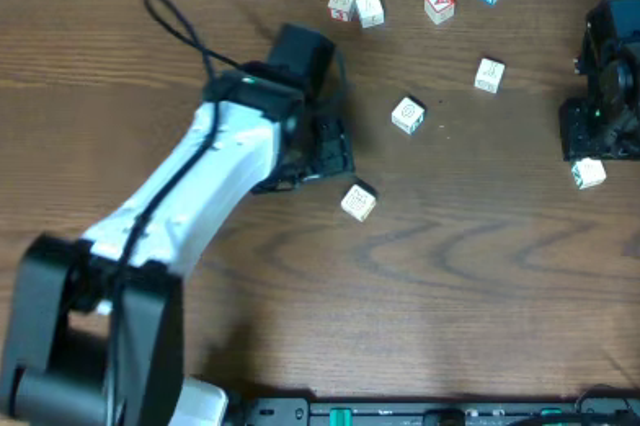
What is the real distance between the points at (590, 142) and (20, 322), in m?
0.574
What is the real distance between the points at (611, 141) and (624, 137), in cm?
2.0
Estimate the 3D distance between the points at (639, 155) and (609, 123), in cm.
9.4
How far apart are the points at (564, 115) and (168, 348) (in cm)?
52.0
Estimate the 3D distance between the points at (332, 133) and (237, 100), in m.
0.202
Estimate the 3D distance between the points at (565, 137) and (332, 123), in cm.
26.0
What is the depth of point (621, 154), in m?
0.815
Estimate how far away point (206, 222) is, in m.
0.512
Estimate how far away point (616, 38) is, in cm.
72.9
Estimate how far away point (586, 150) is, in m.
0.808
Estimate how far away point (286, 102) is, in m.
0.606
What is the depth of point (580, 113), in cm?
82.1
